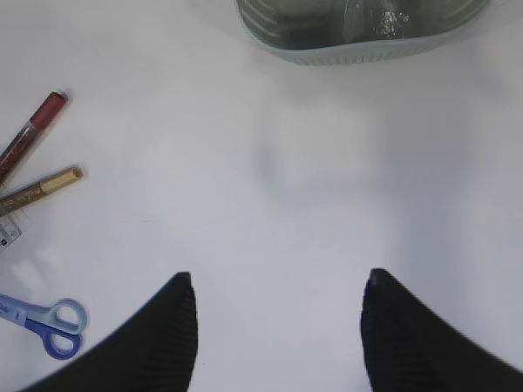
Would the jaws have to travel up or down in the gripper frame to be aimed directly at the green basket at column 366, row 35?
up

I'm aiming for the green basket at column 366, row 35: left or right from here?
right

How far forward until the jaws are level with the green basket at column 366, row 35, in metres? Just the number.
0.245

